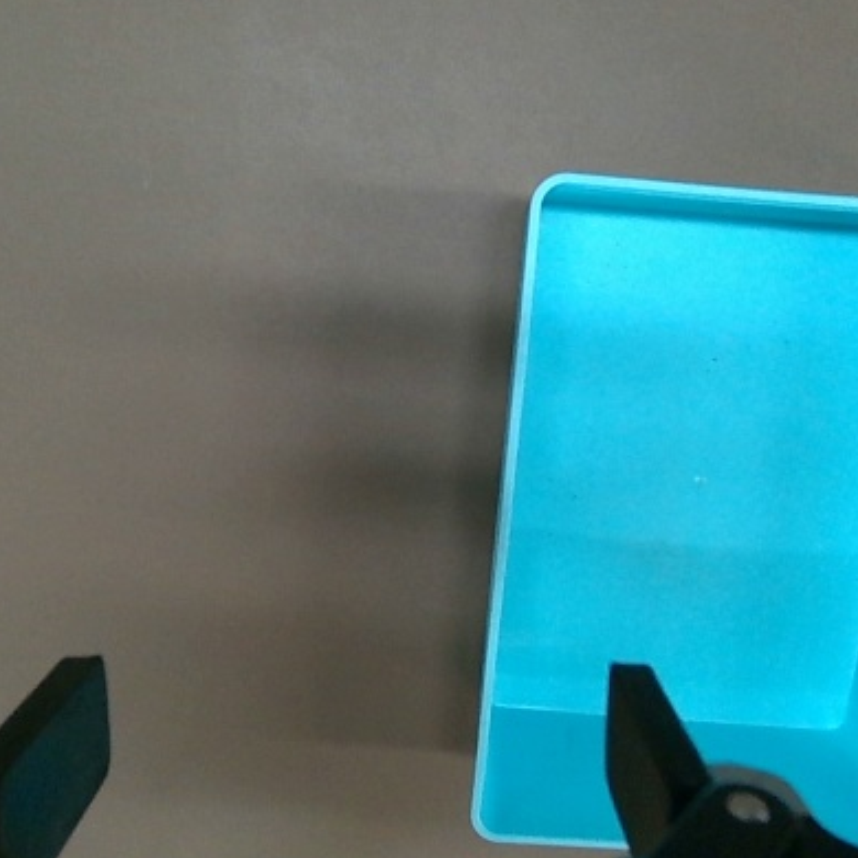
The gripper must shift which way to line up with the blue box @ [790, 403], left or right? Right.
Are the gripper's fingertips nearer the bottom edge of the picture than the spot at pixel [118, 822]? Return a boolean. False.
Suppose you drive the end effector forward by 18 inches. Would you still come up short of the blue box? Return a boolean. False
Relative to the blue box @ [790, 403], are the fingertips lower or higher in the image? Lower.
